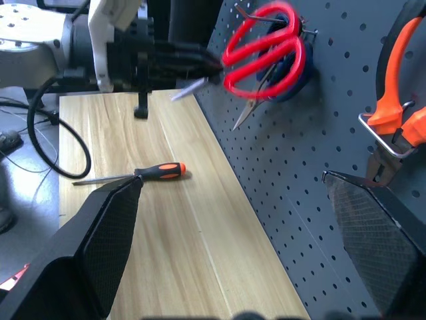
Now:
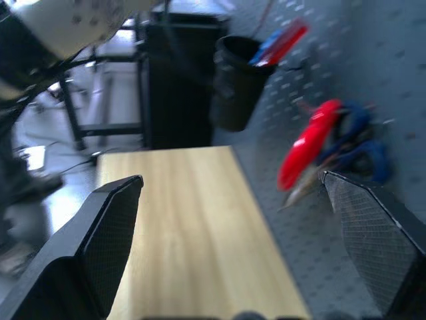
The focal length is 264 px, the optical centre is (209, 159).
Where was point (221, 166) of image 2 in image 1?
[183, 106]
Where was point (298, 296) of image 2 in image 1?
[250, 208]
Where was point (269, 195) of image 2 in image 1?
[225, 126]
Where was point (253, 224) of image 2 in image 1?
[212, 154]
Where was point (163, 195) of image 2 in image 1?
[126, 132]
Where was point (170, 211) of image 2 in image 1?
[133, 146]
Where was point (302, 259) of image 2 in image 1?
[253, 175]
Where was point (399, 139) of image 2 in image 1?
[323, 46]
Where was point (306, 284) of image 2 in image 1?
[256, 196]
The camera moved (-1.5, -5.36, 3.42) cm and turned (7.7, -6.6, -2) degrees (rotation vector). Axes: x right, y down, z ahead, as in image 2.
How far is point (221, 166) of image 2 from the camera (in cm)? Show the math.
Match in image 1: (183, 106)
Lens distortion: small
Without the rotation = (183, 106) rotated by (-7.7, 6.6, 2) degrees = (215, 142)
Disparity in y = 142 - 166 = -24 px
Pixels from centre = 142 - 159 = -17 px
Depth = (focal length × move down - pixels from centre × move ahead) / disparity = (264 × (-5.36) - (-17) × 3.42) / (-24) = (-1415.04 - (-58.14)) / (-24) = -1356.9 / (-24) = 56.5 cm
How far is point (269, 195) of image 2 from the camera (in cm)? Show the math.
Match in image 1: (225, 126)
Lens distortion: small
Without the rotation = (225, 126) rotated by (-7.7, 6.6, 2) degrees = (256, 163)
Disparity in y = 163 - 195 = -32 px
Pixels from centre = 163 - 159 = 4 px
Depth = (focal length × move down - pixels from centre × move ahead) / disparity = (264 × (-5.36) - 4 × 3.42) / (-32) = (-1415.04 - 13.68) / (-32) = -1428.72 / (-32) = 44.6 cm
